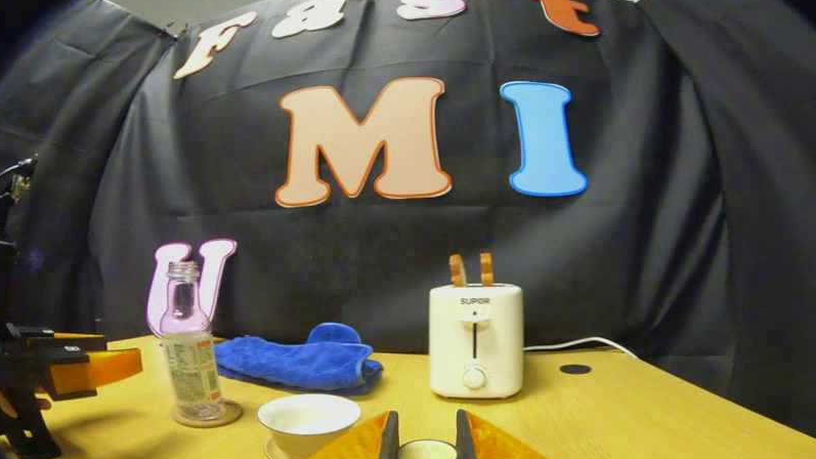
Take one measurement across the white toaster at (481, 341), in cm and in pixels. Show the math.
Real size ≈ 12.4 cm
Opposite edges: (429, 341), (522, 341)
Size in the image = 522 − 429 = 93 px
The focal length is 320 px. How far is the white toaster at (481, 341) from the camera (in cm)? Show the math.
Depth = focal length × real size / size in the image = 320 × 12.4 / 93 = 42.7 cm
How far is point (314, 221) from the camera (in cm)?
66.9
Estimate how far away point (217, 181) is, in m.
0.687
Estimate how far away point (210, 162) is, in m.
0.684
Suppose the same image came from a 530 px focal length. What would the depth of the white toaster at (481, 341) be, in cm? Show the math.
Depth = focal length × real size / size in the image = 530 × 12.4 / 93 = 70.7 cm
